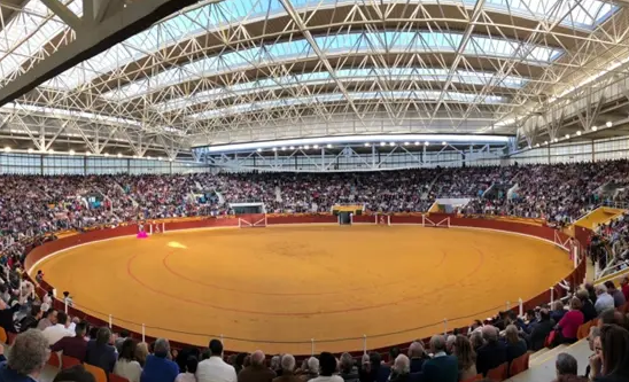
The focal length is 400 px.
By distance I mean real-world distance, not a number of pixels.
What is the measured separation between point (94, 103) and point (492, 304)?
3266 cm

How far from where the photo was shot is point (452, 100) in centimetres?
3812

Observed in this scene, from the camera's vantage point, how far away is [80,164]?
169ft

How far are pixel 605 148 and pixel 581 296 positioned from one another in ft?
132

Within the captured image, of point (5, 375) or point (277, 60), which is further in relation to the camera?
point (277, 60)

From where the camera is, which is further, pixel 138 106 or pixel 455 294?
pixel 138 106

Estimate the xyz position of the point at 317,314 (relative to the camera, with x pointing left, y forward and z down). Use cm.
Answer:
(-11, 1525, 471)

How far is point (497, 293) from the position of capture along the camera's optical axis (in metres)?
17.5

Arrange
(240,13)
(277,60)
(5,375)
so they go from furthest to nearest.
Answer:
(277,60) > (240,13) > (5,375)

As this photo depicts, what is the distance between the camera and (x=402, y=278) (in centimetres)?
2060

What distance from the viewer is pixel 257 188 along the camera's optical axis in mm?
57882

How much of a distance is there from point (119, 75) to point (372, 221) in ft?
104

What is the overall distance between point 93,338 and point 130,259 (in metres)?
20.3

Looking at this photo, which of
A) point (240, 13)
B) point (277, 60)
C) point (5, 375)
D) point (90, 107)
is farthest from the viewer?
point (90, 107)

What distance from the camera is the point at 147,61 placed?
25.8 meters

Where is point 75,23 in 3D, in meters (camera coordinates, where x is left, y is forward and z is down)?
(2.49, 4.24, -1.74)

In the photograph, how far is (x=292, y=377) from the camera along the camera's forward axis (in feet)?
19.6

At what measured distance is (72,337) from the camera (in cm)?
744

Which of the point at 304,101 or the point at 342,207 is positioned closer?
the point at 304,101

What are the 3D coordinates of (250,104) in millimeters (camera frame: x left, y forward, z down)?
(5830, 37128, -7866)

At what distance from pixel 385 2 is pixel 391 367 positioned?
18605 mm

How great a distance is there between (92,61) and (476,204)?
135 ft

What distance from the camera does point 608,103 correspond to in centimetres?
2503
